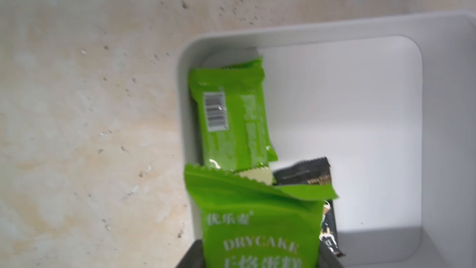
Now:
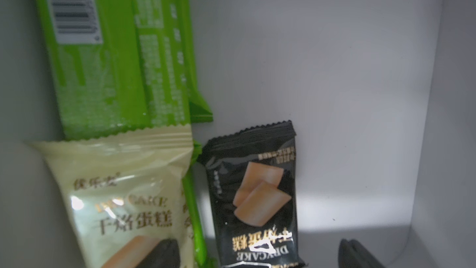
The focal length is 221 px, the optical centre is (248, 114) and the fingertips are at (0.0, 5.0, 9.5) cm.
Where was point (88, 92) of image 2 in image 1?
[220, 153]
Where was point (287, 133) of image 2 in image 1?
[324, 165]
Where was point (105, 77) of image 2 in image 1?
[228, 145]
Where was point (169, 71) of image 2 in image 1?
[260, 139]
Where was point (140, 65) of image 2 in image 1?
[245, 138]
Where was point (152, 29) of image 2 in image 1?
[252, 120]
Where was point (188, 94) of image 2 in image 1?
[267, 149]
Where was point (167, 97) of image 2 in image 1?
[258, 152]
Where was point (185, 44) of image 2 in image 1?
[265, 123]
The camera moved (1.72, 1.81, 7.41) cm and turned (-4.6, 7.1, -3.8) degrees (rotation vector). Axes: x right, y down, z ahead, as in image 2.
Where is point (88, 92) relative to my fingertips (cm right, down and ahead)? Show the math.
Same point in image 1: (220, 153)
Lens distortion: small
With the camera's turn undone = (220, 153) rotated by (4.6, -7.1, 3.8) degrees = (190, 133)
Shift in x = 190 − 88 = 102 px
Pixels from centre = 190 − 248 = -58 px
Depth = (focal length × move right − pixels from centre × move ahead) ÷ shift = (221 × 1.72 − (-58) × 7.41) ÷ 102 = (380.12 − (-429.78)) ÷ 102 = 809.9 ÷ 102 = 7.9 cm
Right of the camera = (x − centre x) × depth ÷ focal length = (88 − 248) × 7.9 ÷ 221 = -5.7 cm
Down from the camera = (y − centre y) × depth ÷ focal length = (92 − 114) × 7.9 ÷ 221 = -0.8 cm
From the fingertips = (right, down, depth) − fingertips = (-5.7, -0.8, 7.9) − (0.0, 5.0, 9.5) = (-5.7, -5.8, -1.6) cm
Would closing now pinch that exact spot? no
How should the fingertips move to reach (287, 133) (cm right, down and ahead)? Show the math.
Same point in image 1: (324, 165)
Lens distortion: small, but non-square pixels can throw off triangulation
Depth ≈ 10.8 cm
Right of the camera = (x − centre x) × depth ÷ focal length = (287 − 248) × 10.8 ÷ 221 = 1.9 cm
Down from the camera = (y − centre y) × depth ÷ focal length = (133 − 114) × 10.8 ÷ 221 = 0.9 cm
From the fingertips = (right, down, depth) − fingertips = (1.9, 0.9, 10.8) − (0.0, 5.0, 9.5) = (1.9, -4.1, 1.3) cm
Would closing now pinch that exact spot? no
